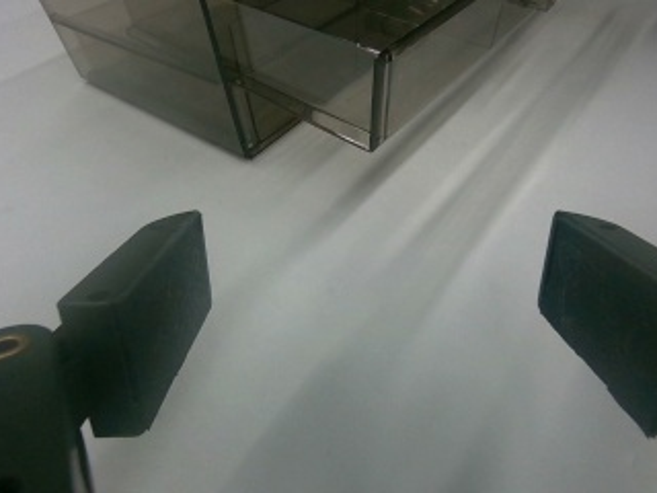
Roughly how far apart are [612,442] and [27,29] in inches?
15.74

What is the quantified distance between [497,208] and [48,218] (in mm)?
176

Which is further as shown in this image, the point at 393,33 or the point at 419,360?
the point at 393,33

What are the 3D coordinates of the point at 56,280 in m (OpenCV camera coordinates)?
(-0.095, 0.012, 0.159)

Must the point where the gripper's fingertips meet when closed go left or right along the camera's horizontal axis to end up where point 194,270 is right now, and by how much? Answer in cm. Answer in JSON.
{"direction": "left", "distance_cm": 4.3}

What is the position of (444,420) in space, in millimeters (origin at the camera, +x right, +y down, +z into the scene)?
(30, 45, 115)

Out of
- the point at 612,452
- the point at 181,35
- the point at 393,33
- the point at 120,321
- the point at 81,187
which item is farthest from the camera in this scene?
the point at 393,33

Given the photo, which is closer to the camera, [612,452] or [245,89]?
[612,452]

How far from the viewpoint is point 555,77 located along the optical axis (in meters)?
0.22

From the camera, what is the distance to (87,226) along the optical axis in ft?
0.57

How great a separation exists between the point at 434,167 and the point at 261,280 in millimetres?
85

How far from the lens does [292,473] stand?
4.33 inches

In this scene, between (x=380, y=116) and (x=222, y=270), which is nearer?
(x=380, y=116)

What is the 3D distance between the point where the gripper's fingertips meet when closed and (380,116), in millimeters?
44

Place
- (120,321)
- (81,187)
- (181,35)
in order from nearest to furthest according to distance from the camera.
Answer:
1. (120,321)
2. (181,35)
3. (81,187)

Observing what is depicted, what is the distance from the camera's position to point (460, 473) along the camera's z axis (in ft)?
0.35

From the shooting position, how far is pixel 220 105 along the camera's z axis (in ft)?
0.57

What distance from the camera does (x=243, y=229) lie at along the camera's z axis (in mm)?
168

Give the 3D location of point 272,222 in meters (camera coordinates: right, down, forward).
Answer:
(-0.021, -0.009, 0.169)

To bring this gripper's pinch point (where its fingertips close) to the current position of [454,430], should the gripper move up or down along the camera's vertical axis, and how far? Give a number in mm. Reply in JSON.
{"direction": "down", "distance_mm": 45}

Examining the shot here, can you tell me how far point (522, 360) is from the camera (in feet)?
0.41

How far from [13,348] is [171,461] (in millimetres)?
62

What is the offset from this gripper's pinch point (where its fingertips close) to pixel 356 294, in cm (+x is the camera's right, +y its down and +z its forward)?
(-0.5, 1.4, 3.3)

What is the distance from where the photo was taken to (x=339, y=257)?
154mm

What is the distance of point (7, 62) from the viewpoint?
0.28 metres

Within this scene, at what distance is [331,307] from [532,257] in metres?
0.07
